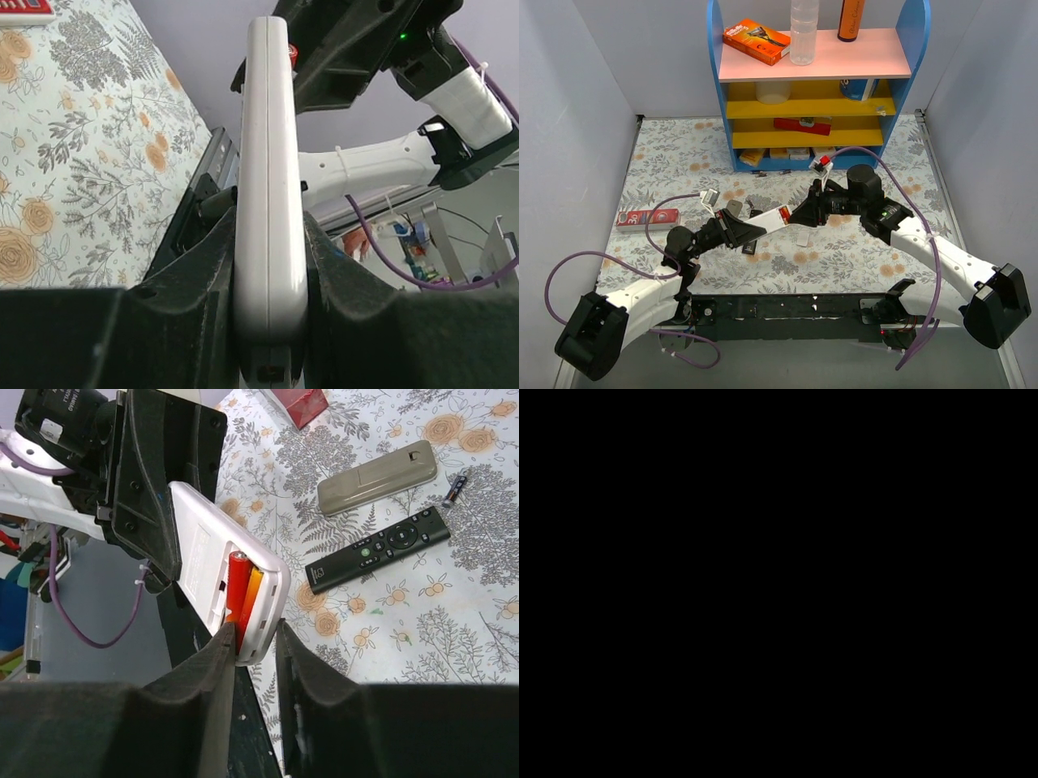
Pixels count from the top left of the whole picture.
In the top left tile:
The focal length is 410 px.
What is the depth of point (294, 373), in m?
0.092
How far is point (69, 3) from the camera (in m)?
0.487
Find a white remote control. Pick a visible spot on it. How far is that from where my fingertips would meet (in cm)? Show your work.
Where the fingertips would meet: at (272, 218), depth ≈ 14.9 cm
White remote control: at (268, 175), depth ≈ 10.6 cm
Ahead = object depth − fingertip depth = 10.6 − 14.9 = -4.3 cm
Right of the fingertips ≈ 0.0 cm
Down from the fingertips ≈ -1.6 cm
Straight-line distance = √(ahead² + right² + down²) = √((-4.3)² + 0.0² + (-1.6)²) = 4.6 cm
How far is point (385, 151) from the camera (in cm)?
53.8
